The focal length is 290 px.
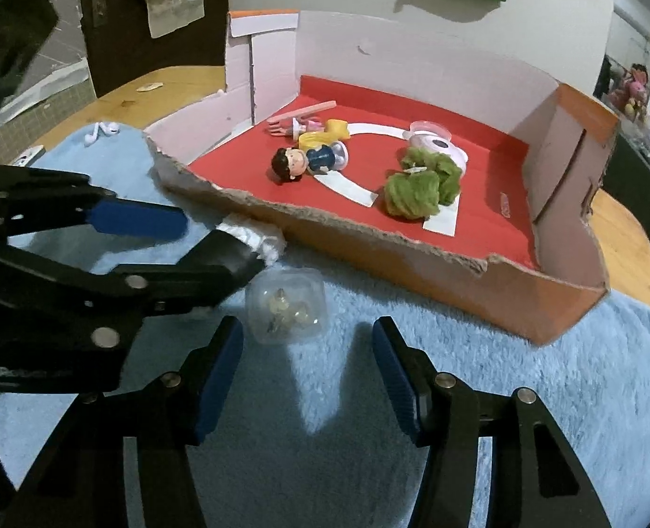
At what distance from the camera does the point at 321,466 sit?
9.4 cm

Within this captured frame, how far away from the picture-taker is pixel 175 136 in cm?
17.5

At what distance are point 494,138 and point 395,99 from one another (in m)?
0.109

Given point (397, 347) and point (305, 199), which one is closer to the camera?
point (397, 347)

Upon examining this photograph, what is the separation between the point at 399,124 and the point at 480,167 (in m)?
0.093

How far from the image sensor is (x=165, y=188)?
0.188 m

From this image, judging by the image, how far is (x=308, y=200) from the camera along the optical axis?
0.582 ft

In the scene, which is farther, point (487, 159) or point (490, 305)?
point (487, 159)

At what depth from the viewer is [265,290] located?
5.33 inches

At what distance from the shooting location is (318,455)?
97 millimetres

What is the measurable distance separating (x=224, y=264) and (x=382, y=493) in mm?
122

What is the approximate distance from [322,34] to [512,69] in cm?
19.4

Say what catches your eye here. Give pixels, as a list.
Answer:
- clear case [285, 306]

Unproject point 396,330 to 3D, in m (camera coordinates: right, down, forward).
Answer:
(0.027, 0.025, 0.105)

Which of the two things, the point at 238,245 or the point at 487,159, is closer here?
the point at 238,245

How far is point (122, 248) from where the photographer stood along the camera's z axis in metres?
0.151

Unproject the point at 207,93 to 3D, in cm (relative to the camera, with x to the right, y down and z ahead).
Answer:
(-16.2, -23.9, 33.3)

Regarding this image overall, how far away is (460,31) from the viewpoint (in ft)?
2.512
